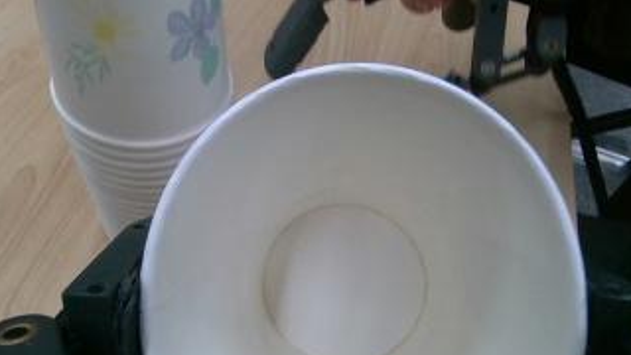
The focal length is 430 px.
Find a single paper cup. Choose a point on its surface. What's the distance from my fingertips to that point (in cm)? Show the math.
Where the fingertips would meet: pixel (320, 263), depth ≈ 11.4 cm
Single paper cup: pixel (365, 284), depth ≈ 11.4 cm
Forward = object depth − fingertip depth = 11.4 − 11.4 = 0.0 cm
Right of the fingertips ≈ 1.2 cm
Down from the fingertips ≈ 0.6 cm
Distance = √(forward² + right² + down²) = √(0.0² + 1.2² + 0.6²) = 1.3 cm
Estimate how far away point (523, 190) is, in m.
0.074
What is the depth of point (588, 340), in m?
0.072
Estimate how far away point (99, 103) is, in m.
0.147
